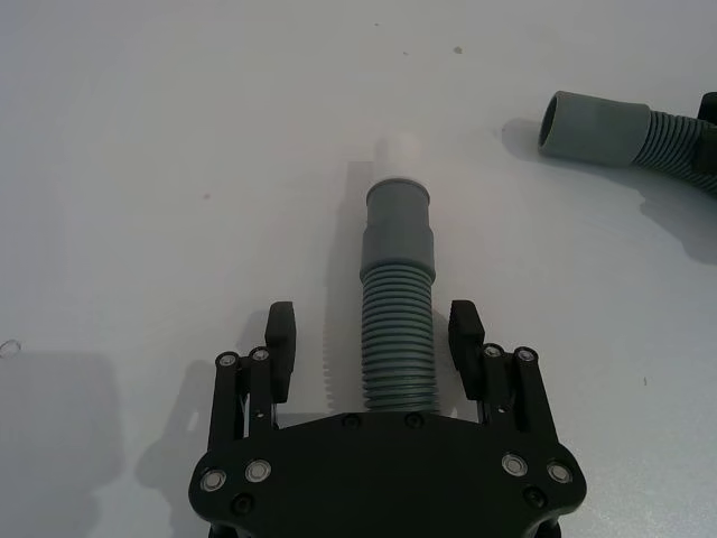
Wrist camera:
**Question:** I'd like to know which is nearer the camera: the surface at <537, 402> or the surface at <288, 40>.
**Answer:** surface at <537, 402>

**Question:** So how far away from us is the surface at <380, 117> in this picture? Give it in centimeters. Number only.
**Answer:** 23.0

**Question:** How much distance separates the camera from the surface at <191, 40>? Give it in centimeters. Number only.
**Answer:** 25.9

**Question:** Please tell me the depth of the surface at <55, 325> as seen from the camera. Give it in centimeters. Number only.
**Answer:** 17.9

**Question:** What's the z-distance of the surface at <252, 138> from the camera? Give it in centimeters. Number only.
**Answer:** 22.3

